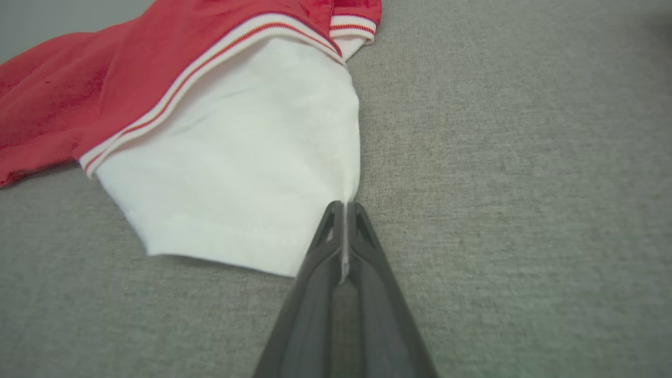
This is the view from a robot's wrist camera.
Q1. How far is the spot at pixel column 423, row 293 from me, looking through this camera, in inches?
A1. about 3.1 inches

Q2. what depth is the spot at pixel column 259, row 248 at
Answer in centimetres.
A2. about 9.7 centimetres

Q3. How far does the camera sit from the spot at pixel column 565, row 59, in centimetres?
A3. about 12.8 centimetres

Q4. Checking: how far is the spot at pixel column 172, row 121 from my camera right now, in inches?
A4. about 5.1 inches

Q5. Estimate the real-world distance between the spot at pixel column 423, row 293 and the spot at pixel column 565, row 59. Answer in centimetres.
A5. about 14.3 centimetres

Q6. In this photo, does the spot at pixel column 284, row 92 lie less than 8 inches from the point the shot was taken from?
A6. yes

